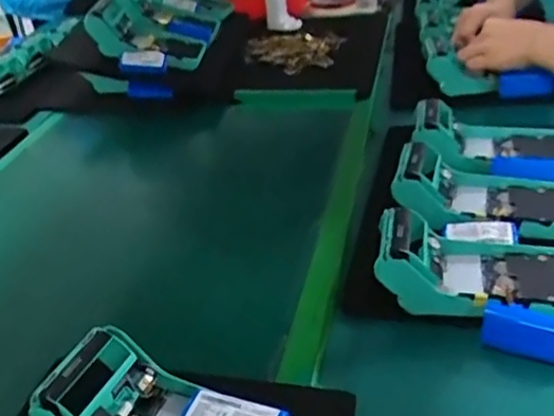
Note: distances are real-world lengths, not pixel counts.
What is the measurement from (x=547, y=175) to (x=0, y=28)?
75.60 inches

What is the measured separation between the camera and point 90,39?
931 mm

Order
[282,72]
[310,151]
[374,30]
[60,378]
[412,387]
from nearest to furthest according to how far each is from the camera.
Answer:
[60,378], [412,387], [310,151], [282,72], [374,30]

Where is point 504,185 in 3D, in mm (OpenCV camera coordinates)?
(238, -23, 649)

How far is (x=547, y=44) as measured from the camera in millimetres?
805

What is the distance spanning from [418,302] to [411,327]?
0.104 feet

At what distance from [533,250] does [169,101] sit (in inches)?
22.71

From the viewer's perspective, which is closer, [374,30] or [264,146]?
[264,146]

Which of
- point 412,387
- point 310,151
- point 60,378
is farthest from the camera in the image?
point 310,151

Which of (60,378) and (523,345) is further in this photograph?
(523,345)

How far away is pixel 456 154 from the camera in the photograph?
2.217 feet

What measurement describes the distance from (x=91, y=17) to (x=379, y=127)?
1.477ft

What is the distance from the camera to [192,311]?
3.134ft

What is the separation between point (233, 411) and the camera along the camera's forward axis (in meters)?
0.400

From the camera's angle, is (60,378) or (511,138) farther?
(511,138)

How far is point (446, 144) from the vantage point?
26.23 inches

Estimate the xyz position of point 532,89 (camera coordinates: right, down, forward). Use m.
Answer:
(0.339, -0.157, 0.827)

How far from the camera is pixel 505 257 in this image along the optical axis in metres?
0.553

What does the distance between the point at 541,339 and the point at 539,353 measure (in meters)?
0.011

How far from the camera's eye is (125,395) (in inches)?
16.81

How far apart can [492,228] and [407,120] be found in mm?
282

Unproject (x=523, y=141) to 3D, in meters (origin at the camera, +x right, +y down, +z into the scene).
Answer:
(0.290, -0.078, 0.732)

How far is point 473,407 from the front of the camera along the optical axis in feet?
1.514
